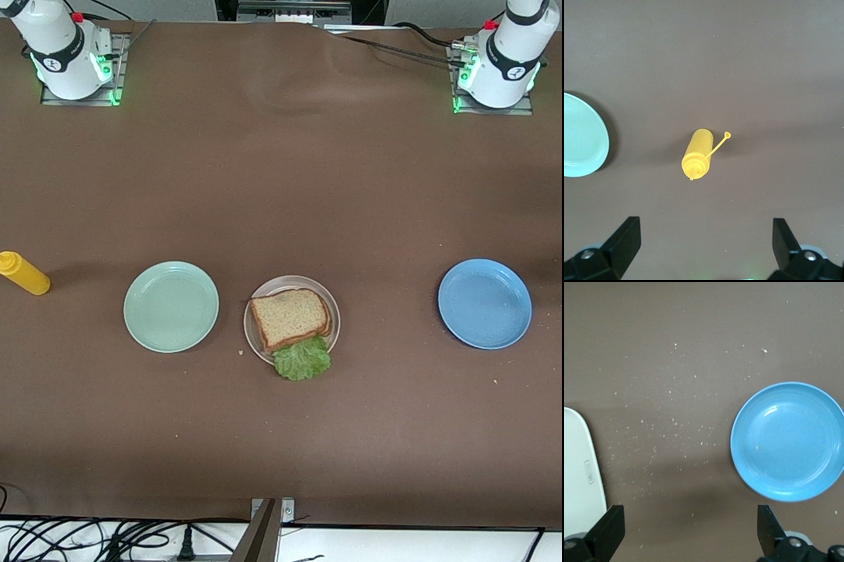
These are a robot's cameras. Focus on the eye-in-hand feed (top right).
what's the forward distance to the mustard bottle at (697,154) from the fingertips along the gripper's pointing direction
~21.9 cm

Up or down, in the image from the gripper's camera, to point the fingers at the mustard bottle at (697,154)?
Up

Which way is the mustard bottle at (697,154), left or right of the gripper jaws?
Left

